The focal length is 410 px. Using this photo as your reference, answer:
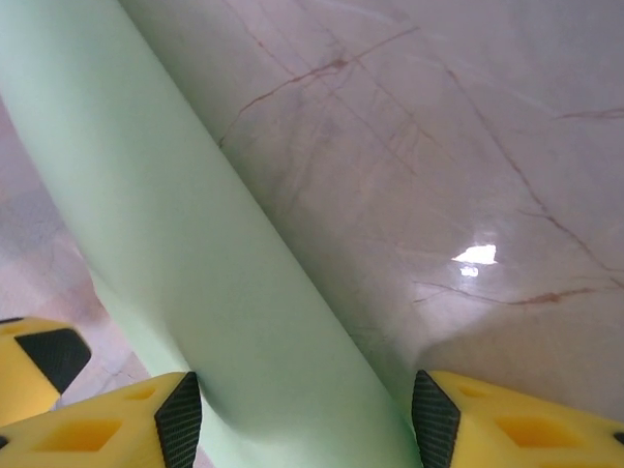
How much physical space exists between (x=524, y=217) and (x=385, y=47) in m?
0.035

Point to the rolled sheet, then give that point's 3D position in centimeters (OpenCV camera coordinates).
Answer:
[181,249], at (-3.1, 0.4, 9.6)

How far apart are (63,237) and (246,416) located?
0.400 feet

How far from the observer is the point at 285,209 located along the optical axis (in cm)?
9.3

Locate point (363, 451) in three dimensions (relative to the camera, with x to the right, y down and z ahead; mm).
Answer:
(12, 50, 92)

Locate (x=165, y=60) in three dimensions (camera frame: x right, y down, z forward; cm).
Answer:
(-3.3, -3.9, 9.1)

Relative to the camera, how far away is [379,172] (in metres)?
0.076

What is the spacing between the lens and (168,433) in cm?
7.3

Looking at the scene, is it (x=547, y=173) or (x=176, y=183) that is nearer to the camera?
(x=547, y=173)

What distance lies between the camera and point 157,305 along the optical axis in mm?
102

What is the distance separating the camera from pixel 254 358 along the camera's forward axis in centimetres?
9.3

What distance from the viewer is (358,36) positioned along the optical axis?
0.218 feet

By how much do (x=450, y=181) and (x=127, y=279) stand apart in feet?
0.276

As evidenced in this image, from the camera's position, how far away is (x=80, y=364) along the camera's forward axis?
0.516ft

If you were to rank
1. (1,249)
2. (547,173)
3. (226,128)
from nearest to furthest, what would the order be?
(547,173)
(226,128)
(1,249)

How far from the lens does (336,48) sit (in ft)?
0.227

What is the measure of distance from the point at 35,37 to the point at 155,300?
76mm

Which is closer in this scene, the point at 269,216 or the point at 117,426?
the point at 117,426
